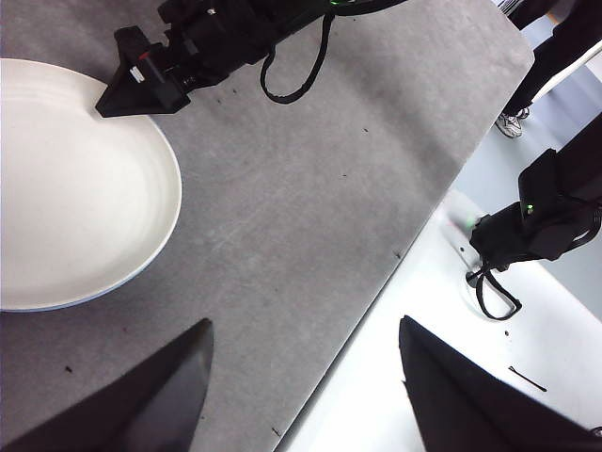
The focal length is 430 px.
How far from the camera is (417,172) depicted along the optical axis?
537 mm

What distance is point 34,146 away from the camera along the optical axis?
332 mm

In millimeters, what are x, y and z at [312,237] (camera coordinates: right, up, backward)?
(5, -11, -428)

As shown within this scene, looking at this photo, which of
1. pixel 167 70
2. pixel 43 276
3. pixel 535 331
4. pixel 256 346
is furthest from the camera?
pixel 535 331

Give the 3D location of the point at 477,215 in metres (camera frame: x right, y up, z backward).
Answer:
(0.219, 0.015, -0.553)

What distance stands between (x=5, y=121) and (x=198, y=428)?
27.5cm

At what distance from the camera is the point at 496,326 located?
0.490 m

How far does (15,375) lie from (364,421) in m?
0.269

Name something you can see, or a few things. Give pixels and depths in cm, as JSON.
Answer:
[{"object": "white plate", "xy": [76, 188], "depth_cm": 33.6}, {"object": "desk", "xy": [310, 169], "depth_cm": 46.0}]

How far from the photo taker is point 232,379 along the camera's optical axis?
1.117ft

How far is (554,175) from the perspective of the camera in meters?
0.406

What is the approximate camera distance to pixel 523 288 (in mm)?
535

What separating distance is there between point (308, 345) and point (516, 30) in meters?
0.771

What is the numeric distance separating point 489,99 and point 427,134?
184 mm

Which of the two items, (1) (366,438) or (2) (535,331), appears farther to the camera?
(2) (535,331)

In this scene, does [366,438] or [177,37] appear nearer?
[177,37]

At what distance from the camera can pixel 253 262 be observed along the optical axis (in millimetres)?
388

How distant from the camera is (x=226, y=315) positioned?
35.8 cm
